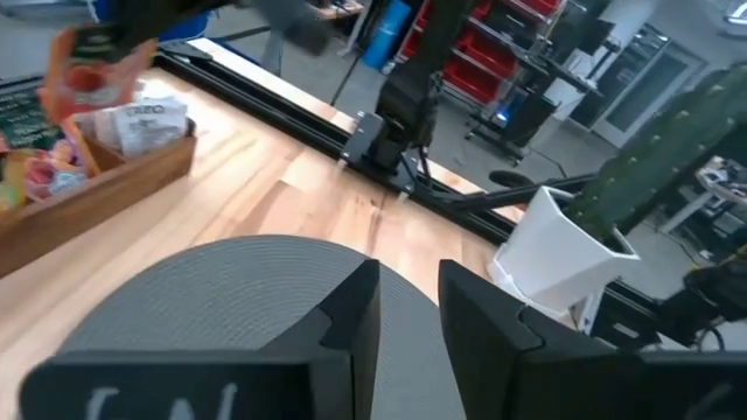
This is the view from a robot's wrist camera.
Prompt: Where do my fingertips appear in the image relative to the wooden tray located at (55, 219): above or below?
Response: below

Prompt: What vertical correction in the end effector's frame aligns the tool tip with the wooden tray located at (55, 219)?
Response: down by 1.7 inches

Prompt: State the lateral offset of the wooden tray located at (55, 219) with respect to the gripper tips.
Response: left by 9.8 inches

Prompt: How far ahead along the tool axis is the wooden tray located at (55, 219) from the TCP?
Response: 6.3 inches

